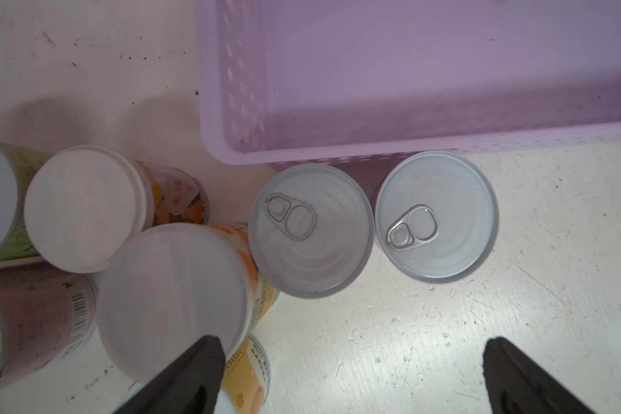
up or down, tool frame, gripper line to the yellow can at (x=246, y=380), how far
Use inches.
I'd say 3.7 inches down.
Which way should I jog the tool to line it up with the yellow can at (x=246, y=380), left or right?
left
Approach-axis distance from fingertips to the yellow can at (x=246, y=380), please. Use inches.
1.9 inches or so.
